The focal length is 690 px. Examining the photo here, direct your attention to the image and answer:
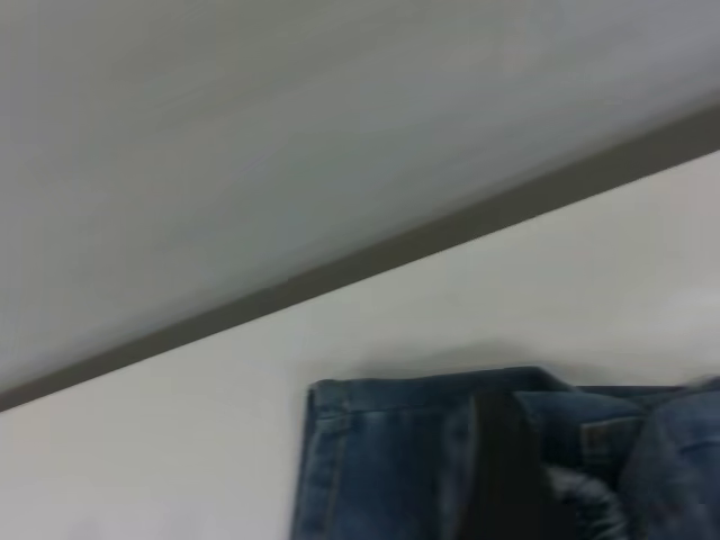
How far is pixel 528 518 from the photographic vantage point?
0.277 ft

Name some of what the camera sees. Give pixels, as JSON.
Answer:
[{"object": "pants", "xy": [451, 451]}, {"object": "table", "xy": [226, 451]}]

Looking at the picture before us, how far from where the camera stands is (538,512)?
0.281 feet

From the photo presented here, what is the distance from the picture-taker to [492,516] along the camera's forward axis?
0.085 meters

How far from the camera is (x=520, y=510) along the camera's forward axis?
0.283 ft
